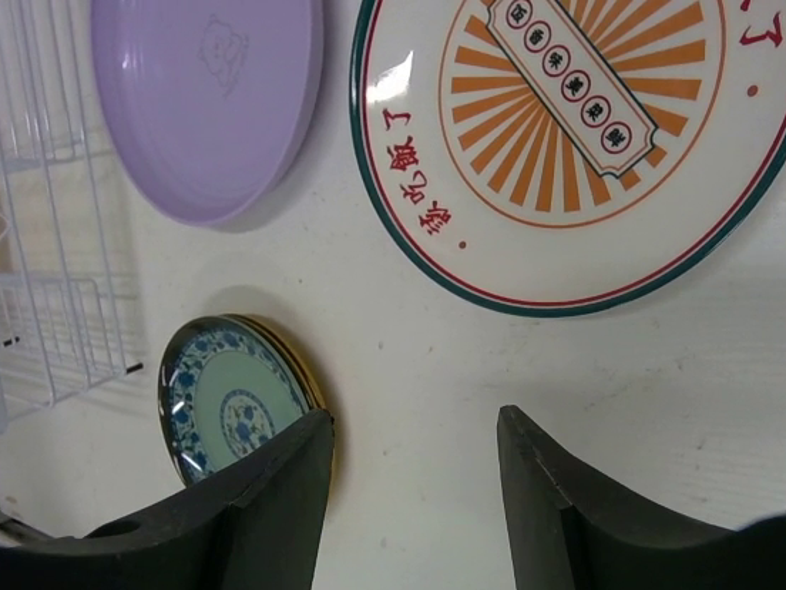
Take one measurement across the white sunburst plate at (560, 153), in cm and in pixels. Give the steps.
Actual size ≈ 16.7 cm
Opposite edges: (359, 158), (785, 158)
Size in pixels = 785 - 359 = 426 px
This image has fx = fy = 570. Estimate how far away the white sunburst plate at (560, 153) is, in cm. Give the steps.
Depth = focal length × actual size / size in pixels = 570 × 16.7 / 426 = 22.3 cm
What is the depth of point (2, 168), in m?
0.469
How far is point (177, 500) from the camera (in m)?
0.087
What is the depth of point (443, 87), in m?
0.238
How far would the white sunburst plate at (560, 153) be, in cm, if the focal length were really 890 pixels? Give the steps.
Depth = focal length × actual size / size in pixels = 890 × 16.7 / 426 = 34.9 cm
